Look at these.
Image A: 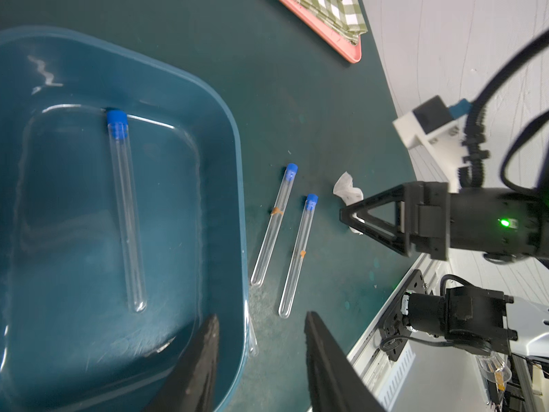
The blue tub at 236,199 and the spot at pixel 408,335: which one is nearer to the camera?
the blue tub at 236,199

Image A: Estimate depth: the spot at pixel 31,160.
15.6 cm

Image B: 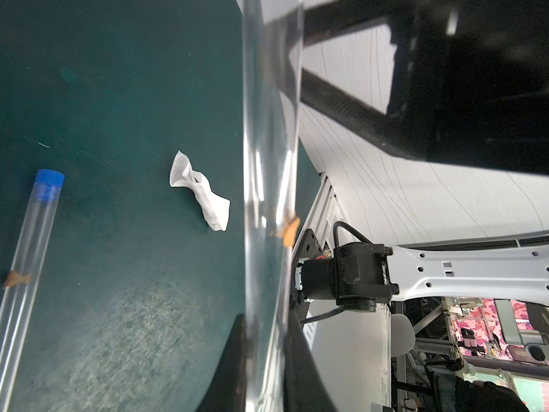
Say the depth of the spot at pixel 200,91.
31.2 cm

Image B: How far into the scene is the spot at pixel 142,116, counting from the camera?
23.4 cm

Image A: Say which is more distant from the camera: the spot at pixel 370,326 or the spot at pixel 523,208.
the spot at pixel 370,326

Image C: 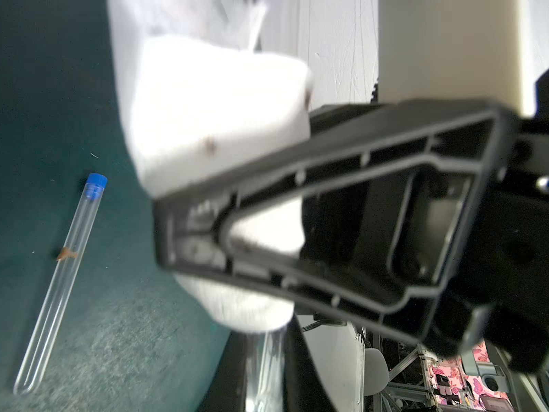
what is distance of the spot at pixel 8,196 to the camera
16.1 cm

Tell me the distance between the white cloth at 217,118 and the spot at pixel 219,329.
31.5 cm

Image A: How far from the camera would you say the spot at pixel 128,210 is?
19.3 cm

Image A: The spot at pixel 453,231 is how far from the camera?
23.2 cm

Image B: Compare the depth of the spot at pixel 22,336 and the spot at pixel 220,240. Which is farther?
the spot at pixel 220,240

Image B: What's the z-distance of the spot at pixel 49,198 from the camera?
15.6 cm

